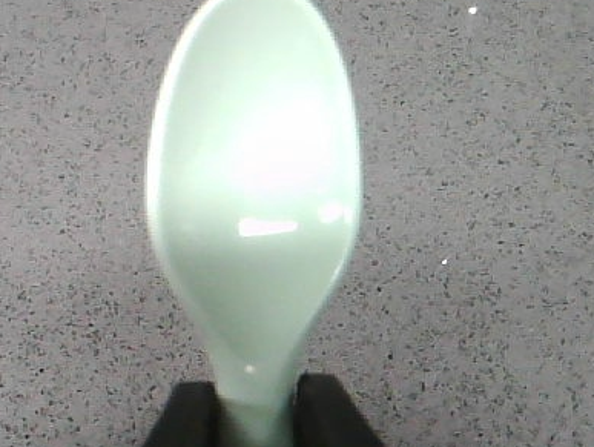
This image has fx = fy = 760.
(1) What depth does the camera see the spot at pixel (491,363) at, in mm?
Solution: It's roughly 366 mm from the lens.
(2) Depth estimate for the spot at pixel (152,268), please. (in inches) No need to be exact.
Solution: Roughly 15 in from the viewpoint.
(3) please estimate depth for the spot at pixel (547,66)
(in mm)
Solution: Approximately 424 mm.
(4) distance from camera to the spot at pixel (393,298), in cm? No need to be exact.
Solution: Somewhere near 38 cm.
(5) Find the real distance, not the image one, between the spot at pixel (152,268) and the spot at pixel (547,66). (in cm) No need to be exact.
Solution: roughly 24 cm
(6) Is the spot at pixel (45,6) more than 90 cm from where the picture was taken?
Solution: no
